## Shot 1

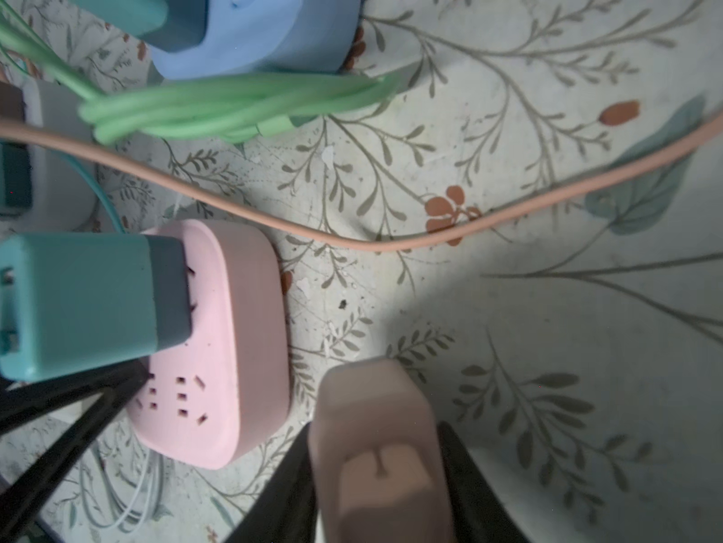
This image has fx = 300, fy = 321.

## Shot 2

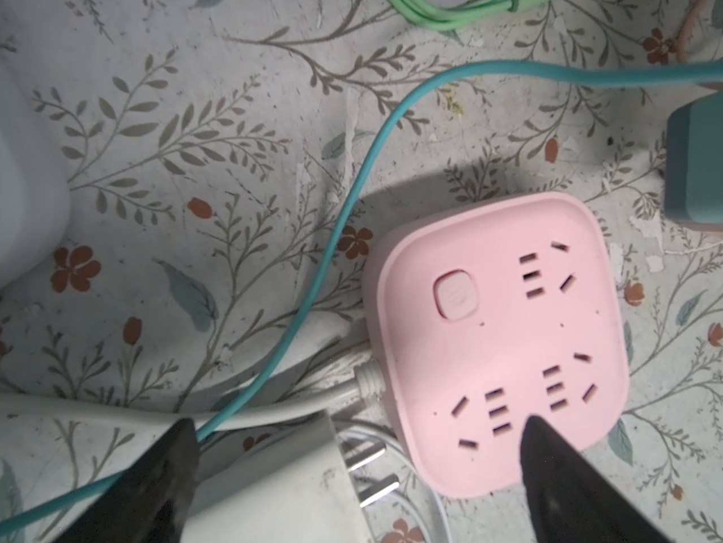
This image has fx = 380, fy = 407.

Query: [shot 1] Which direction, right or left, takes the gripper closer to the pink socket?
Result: left
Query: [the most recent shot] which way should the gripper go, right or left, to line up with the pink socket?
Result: right
